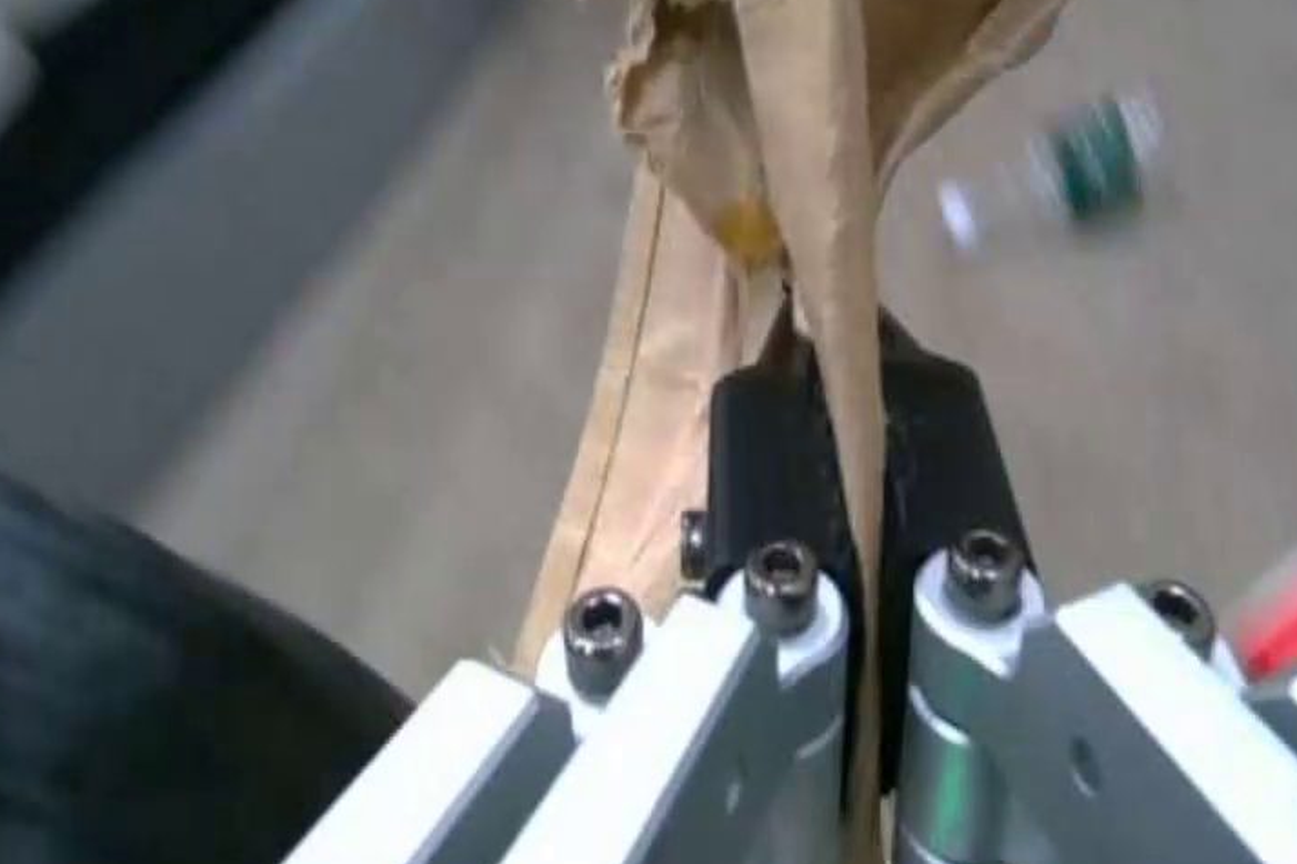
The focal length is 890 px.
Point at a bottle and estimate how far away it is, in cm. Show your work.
Pixel: (1075, 171)
Opposite edges: (945, 226), (1159, 134)
Apparent size = √((1159 − 945)² + (226 − 134)²) = 233 px
Physical size ≈ 19.4 cm
Distance = focal length × physical size / apparent size = 890 × 19.4 / 233 = 74.1 cm
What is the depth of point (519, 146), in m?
1.074
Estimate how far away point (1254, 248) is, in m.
0.654
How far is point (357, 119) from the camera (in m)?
1.066
